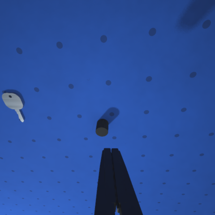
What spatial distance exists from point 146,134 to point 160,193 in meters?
0.19

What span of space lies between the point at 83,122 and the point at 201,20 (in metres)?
0.17

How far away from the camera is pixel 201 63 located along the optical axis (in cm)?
13.4

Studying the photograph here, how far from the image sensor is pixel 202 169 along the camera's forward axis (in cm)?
23.4

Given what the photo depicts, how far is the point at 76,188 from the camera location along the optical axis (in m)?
0.30

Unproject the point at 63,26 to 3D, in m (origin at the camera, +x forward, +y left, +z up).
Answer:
(0.118, 0.043, 0.077)

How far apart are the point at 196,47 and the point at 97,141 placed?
17.2cm

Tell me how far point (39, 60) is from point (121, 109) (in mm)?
114

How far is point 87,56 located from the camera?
0.434 ft

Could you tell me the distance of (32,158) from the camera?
0.24 metres

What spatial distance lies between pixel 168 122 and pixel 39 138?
202 mm

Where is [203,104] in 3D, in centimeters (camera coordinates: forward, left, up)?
(16.0, -11.7, 0.4)

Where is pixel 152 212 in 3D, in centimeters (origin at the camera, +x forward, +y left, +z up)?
(34.8, -12.1, -28.3)

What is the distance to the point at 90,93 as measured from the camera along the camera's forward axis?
15.7 cm

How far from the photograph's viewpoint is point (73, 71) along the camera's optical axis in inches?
5.58

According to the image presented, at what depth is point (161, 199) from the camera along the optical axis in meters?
0.30

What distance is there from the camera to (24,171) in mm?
265
